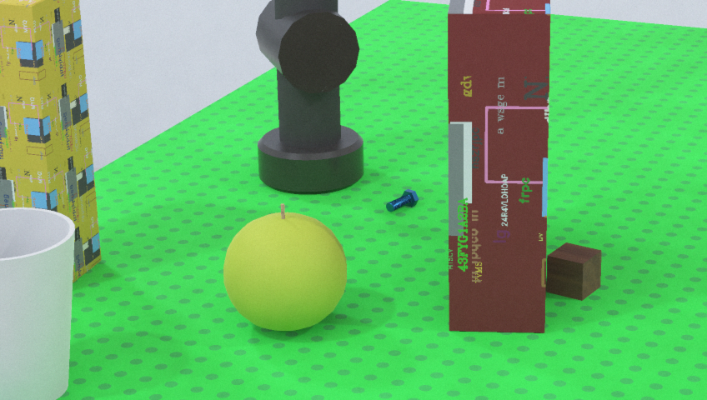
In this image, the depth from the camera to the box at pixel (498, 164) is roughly 3.5ft.
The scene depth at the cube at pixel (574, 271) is 3.8ft.
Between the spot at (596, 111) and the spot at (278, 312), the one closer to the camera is the spot at (278, 312).
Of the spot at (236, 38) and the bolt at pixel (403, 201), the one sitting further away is the spot at (236, 38).
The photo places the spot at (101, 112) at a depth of 12.5ft.
